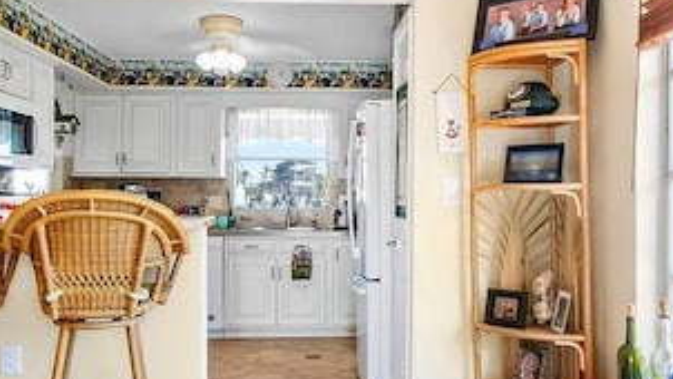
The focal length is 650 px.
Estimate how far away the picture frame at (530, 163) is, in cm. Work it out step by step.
Edge pixels: (504, 163), (563, 163)
Physical size ≈ 25.8 cm
Apparent size = 563 - 504 = 59 px
Distance = focal length × physical size / apparent size = 650 × 25.8 / 59 = 284.2 cm
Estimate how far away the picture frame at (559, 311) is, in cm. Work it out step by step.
Edge pixels: (566, 290), (557, 332)
Physical size ≈ 18.3 cm
Apparent size = √((566 - 557)² + (332 - 290)²) = 43 px
Distance = focal length × physical size / apparent size = 650 × 18.3 / 43 = 276.6 cm
